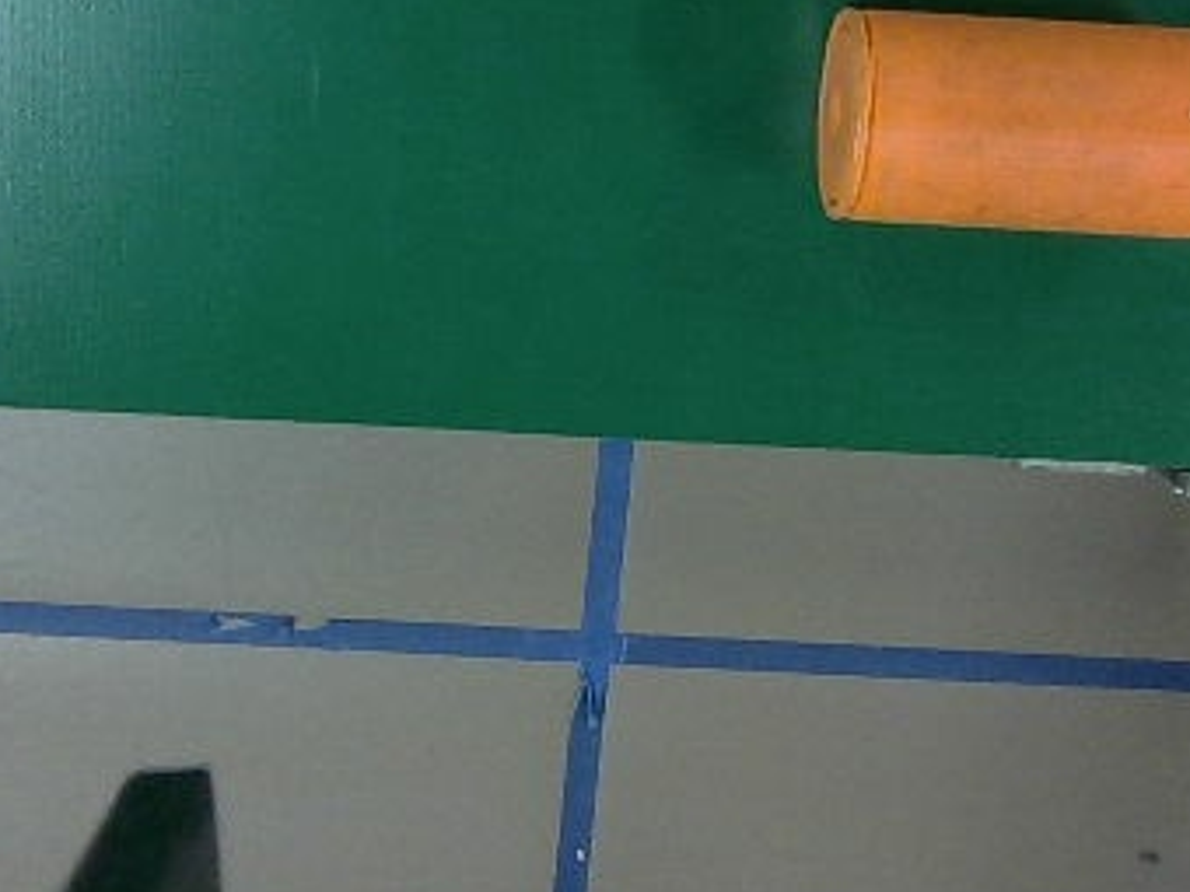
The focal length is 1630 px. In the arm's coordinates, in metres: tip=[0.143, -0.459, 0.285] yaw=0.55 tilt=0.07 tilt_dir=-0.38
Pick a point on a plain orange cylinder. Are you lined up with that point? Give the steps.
Plain orange cylinder: pixel (1030, 124)
Where the gripper would land: (595, 304)
Error right in the picture ≈ 0.090 m
Error up in the picture ≈ 0.043 m
Picture right, in the arm's axes = (cos(yaw), sin(yaw)) = (cos(0.55), sin(0.55)) = (0.853, 0.523)
Picture up, in the arm's axes = (-sin(yaw), cos(yaw)) = (-0.523, 0.853)
Move = error right × picture right + error up × picture up = 0.090 × (0.853, 0.523) + 0.043 × (-0.523, 0.853) = (0.054, 0.084) m
New position = tip + move = (0.143, -0.459) + (0.054, 0.084) = (0.197, -0.375) m
Length of the move = √(0.054² + 0.084²) = 0.100 m
Lined up (within 0.02 m)? 0.100 ≥ 0.02, so no
